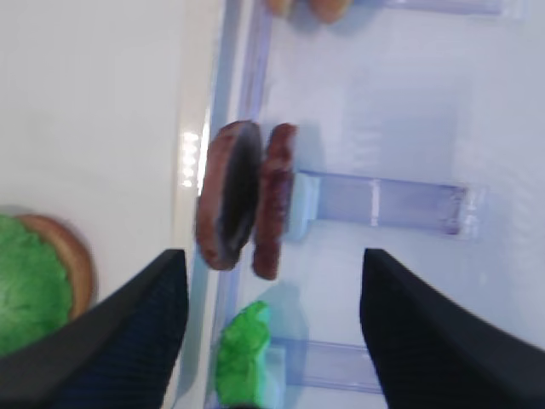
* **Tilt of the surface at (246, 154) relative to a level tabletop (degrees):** 67
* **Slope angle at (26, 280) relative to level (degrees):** 1
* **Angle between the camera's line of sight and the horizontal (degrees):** 80
